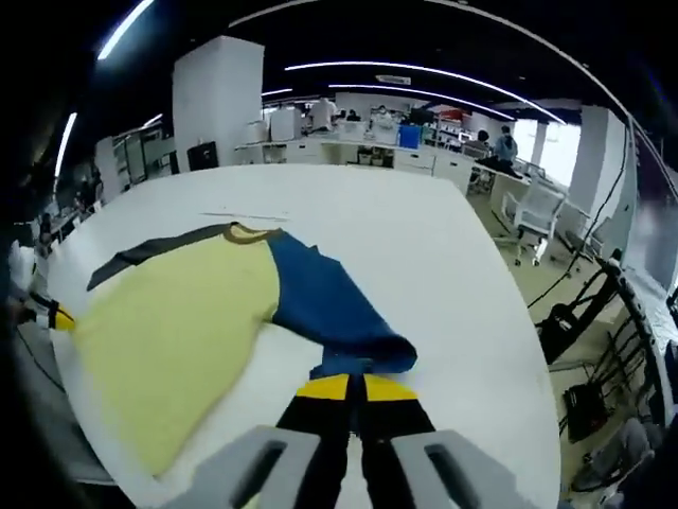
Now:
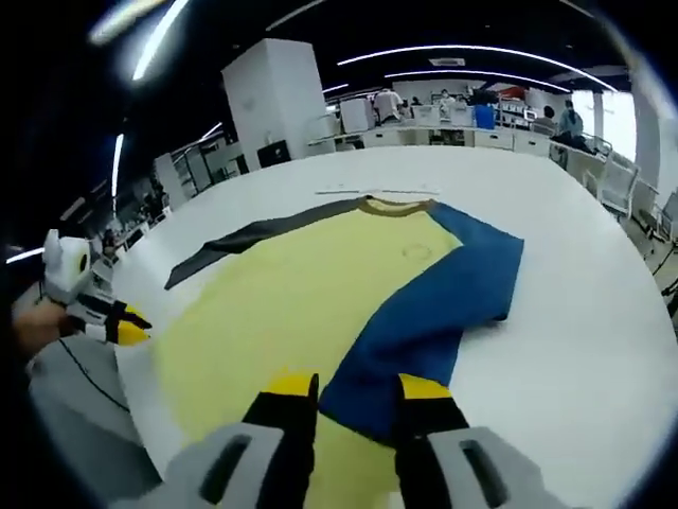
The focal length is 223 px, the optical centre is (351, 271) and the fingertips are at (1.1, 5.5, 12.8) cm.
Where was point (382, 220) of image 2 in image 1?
[234, 247]
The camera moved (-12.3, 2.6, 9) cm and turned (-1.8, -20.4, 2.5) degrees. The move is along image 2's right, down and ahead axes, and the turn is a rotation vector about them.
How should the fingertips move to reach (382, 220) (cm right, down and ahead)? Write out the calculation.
Match in image 1: (234, 247)
Lens distortion: too large to triangulate
Depth by eye: about 32.8 cm
Right of the camera: about 4.8 cm
Down from the camera: about -7.7 cm
From the fingertips = (right, down, depth) - fingertips = (4.8, -7.7, 32.8) - (1.1, 5.5, 12.8) = (3.7, -13.2, 20.0) cm
Between the fingers? no
